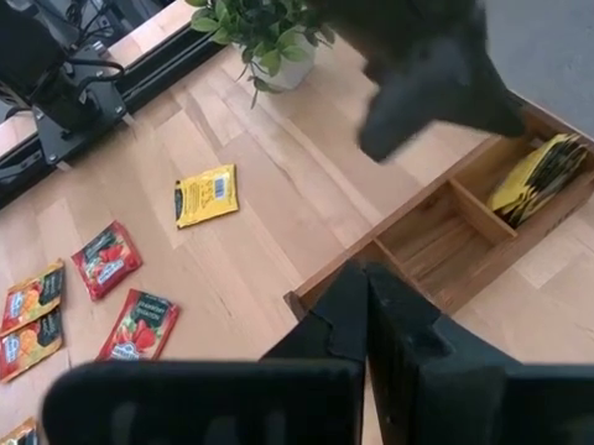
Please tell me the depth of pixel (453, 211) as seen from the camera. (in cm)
33.5 cm
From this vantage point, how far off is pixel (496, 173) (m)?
0.321 m
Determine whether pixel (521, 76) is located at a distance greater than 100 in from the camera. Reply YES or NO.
NO
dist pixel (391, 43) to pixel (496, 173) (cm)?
17.1 cm
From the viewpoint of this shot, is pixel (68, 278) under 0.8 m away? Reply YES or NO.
YES
